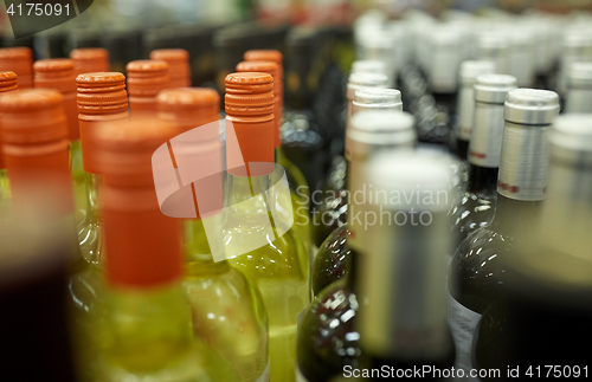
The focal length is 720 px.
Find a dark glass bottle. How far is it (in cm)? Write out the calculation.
Position in the image: (356, 186)
Endpoints: (319, 290), (392, 91)
Apparent span = √((392 - 319)² + (290 - 91)²) = 212 px
Physical span ≈ 13.0 cm
Distance = focal length × physical span / apparent span = 720 × 13.0 / 212 = 44.2 cm
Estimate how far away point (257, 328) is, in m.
0.560
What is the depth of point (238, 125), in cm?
55.7
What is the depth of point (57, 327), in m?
0.446
